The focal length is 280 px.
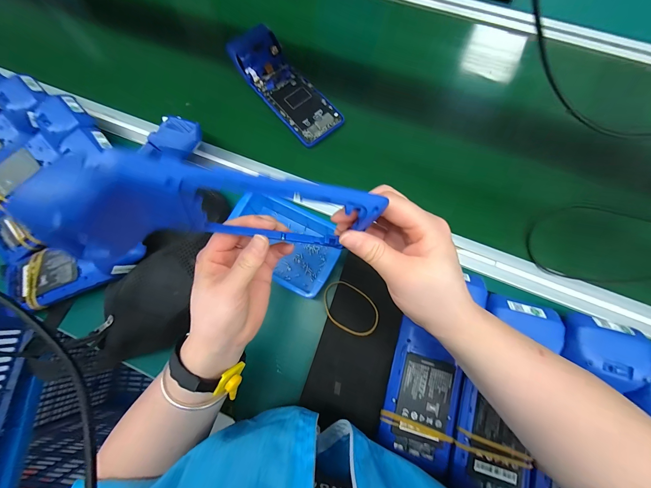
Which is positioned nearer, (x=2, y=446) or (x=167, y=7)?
(x=2, y=446)

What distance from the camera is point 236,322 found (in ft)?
0.757

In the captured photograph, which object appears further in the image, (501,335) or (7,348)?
(7,348)

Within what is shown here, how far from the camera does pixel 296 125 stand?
445 millimetres

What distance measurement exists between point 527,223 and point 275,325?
409 millimetres

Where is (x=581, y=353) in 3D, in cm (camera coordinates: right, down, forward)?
(27.7, 11.8, 29.8)

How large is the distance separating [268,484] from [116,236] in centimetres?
21.3

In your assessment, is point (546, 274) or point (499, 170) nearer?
point (546, 274)

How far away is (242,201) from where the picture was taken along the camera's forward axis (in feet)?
1.204

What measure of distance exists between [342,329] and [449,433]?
0.544 feet

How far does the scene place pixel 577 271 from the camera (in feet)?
1.188

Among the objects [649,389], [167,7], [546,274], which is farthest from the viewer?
[167,7]

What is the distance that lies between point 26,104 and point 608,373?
843mm

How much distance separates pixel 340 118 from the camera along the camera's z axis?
1.472ft

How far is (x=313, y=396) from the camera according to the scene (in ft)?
1.126

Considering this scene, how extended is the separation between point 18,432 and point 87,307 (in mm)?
245

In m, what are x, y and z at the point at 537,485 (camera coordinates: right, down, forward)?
(0.229, 0.261, 0.298)

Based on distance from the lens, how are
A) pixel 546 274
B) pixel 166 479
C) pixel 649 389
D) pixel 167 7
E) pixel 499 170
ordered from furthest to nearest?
pixel 167 7 > pixel 499 170 > pixel 546 274 > pixel 649 389 > pixel 166 479

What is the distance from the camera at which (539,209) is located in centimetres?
38.8

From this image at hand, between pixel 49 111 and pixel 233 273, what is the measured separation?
0.450 metres

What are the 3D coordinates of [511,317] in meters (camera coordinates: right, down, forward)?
(0.207, 0.082, 0.307)

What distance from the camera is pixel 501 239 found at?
40.5 centimetres

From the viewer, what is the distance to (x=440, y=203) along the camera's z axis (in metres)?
0.469
